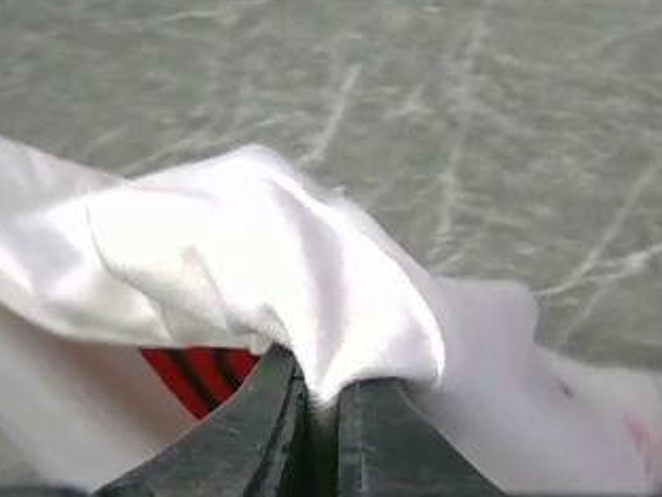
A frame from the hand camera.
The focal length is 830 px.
Q: the depth at point <485, 360>?
A: approx. 0.14 meters
Q: Check which of point <658, 314> and point <601, 83> is farther from the camera.
A: point <601, 83>
Q: When you look at this picture and think about how far things are from the camera, which would you say is nearer, point <599, 104> or point <322, 407>?
A: point <322, 407>
Q: What's the camera depth reading for point <453, 210>?
A: approx. 0.63 meters
Q: Is point <595, 140> nearer than 1 meter to the camera or not?
A: yes
